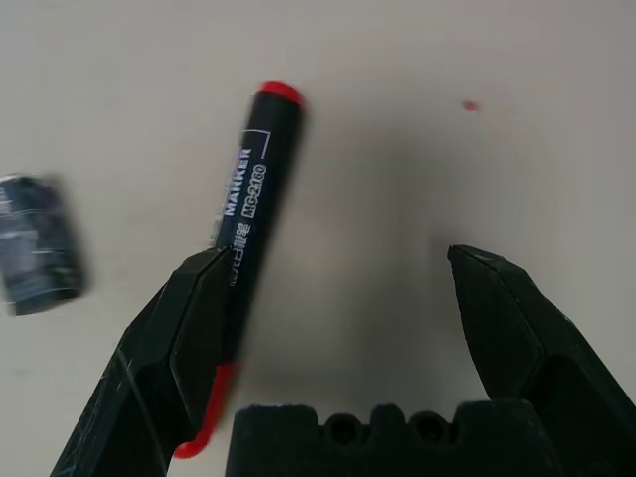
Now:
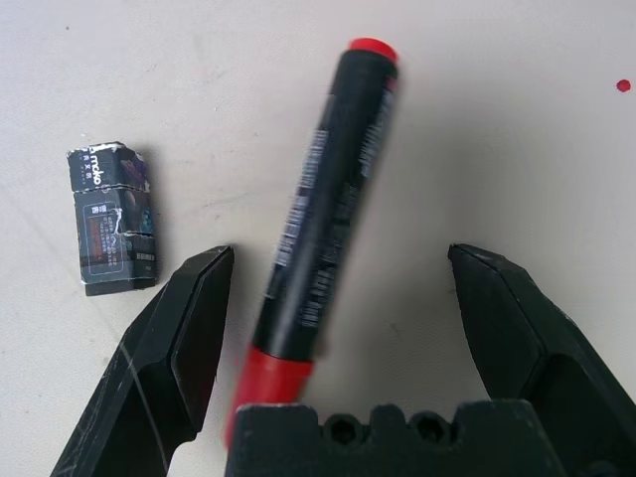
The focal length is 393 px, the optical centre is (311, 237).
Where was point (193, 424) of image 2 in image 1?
on the gripper
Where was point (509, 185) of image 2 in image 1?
[373, 210]
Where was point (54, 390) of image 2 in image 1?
out of view
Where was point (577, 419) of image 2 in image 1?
on the gripper
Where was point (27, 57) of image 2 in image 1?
out of view
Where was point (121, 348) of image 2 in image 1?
on the gripper
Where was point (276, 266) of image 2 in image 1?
hidden
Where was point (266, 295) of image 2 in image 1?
hidden
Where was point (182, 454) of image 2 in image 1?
out of view
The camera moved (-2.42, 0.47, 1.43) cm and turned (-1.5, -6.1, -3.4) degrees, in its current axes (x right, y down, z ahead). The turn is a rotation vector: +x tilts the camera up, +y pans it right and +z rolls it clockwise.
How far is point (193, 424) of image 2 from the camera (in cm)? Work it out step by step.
Match in image 1: it moves with the camera, so can't triangulate
Depth by eye ≈ 8.5 cm
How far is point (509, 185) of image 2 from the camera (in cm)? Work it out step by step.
Match in image 1: (373, 210)
Lens distortion: small
With the camera's turn undone = (373, 210) rotated by (1.5, 6.1, 3.4) degrees = (419, 204)
Parallax in x = 419 - 509 = -90 px
Pixels from centre = 419 - 311 = 108 px
Depth = (focal length · move right - pixels from centre · move ahead) / parallax = (393 · (-2.42) - 108 · 1.43) / (-90) = (-951.06 - 154.44) / (-90) = -1105.5 / (-90) = 12.3 cm
